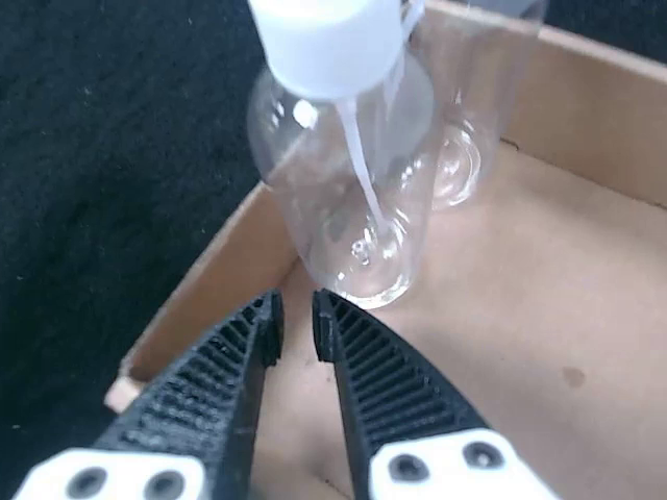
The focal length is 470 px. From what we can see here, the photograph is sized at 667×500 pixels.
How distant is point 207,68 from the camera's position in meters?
0.223

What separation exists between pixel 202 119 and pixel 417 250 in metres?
0.114

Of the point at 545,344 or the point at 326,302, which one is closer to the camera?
the point at 326,302

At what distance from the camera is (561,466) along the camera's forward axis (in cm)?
14.0

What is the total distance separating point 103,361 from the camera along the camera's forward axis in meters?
0.173

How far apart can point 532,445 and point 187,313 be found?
4.34 inches

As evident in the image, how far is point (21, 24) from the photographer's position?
0.254 meters

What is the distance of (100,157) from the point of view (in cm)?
21.0

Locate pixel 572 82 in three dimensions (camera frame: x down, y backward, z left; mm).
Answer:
(-49, -144, -74)

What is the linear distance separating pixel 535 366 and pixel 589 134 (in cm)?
7.8

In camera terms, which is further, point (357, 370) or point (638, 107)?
point (638, 107)

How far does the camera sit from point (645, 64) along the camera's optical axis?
0.130 meters

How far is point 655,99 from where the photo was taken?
133mm

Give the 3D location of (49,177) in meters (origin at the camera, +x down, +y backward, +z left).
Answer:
(-0.030, -0.209, 0.123)

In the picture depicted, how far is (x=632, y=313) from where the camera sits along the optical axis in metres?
0.155

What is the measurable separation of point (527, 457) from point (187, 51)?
0.220m
